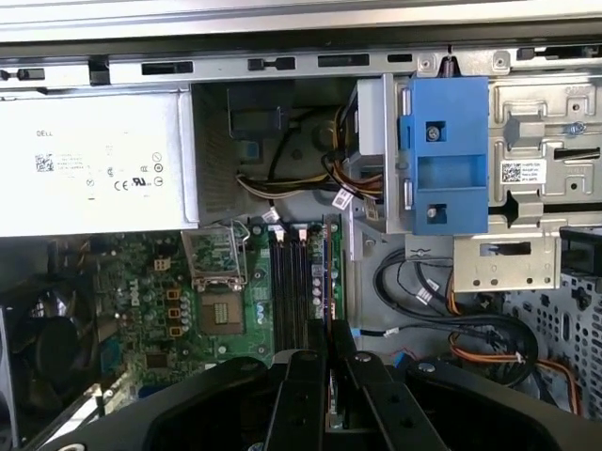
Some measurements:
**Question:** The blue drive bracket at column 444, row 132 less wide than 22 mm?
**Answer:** no

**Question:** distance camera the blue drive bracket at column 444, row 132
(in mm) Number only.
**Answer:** 195

